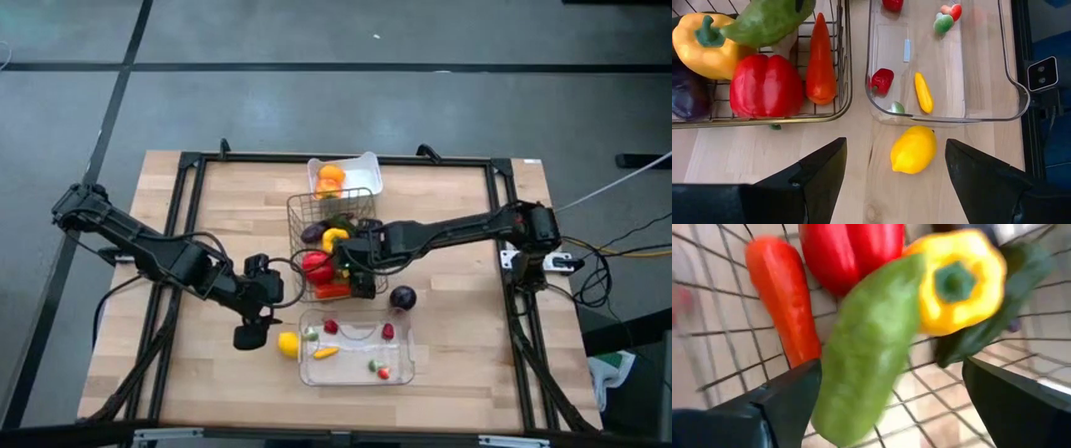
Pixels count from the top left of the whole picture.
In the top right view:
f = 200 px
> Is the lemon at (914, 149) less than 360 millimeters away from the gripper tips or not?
yes
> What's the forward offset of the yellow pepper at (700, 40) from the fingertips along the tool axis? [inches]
5.7 inches
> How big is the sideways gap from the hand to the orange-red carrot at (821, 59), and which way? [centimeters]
left: 8.1 centimeters
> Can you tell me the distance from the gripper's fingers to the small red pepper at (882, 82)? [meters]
0.183 meters
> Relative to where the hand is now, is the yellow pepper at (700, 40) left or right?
left
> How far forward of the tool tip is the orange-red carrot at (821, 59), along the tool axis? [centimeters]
17.9 centimeters
